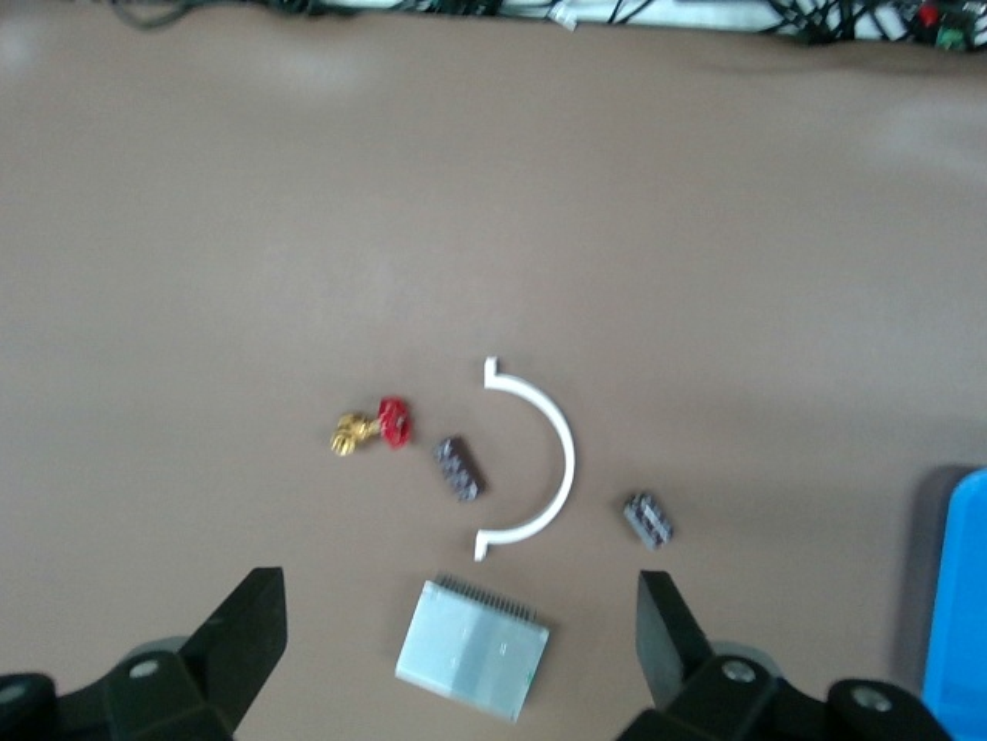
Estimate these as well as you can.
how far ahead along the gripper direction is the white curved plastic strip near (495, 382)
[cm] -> The white curved plastic strip near (495, 382): 42.4 centimeters.
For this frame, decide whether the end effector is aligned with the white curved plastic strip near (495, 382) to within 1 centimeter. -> No.
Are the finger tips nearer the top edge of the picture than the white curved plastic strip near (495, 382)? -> No.
